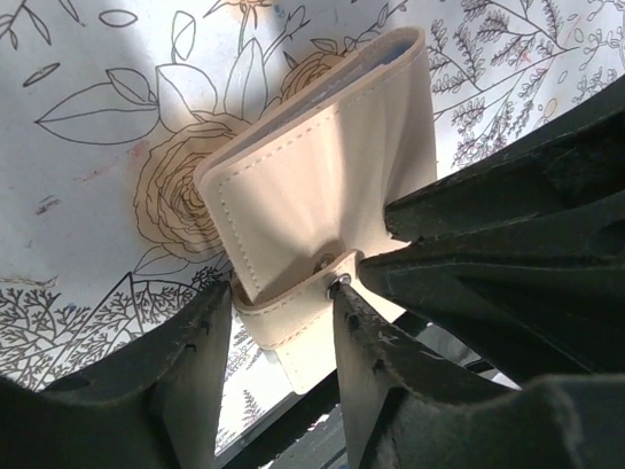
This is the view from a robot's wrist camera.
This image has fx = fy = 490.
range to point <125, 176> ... 4.5in
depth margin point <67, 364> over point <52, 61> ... 1.4in
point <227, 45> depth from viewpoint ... 4.5in
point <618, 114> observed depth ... 4.3in
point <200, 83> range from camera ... 4.5in
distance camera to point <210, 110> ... 4.7in
